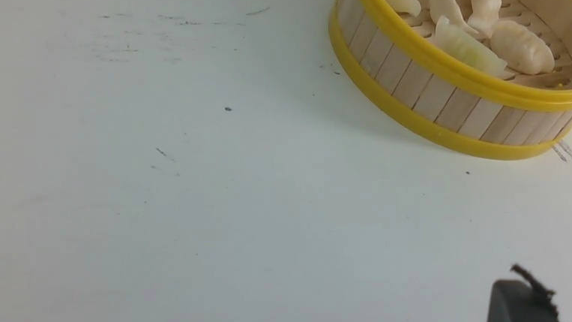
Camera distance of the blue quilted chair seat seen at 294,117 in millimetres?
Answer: There isn't a blue quilted chair seat in this view.
Of the steamer seen at 469,106 and the spot at 568,4, which one is farther from the camera?
Answer: It would be the spot at 568,4.
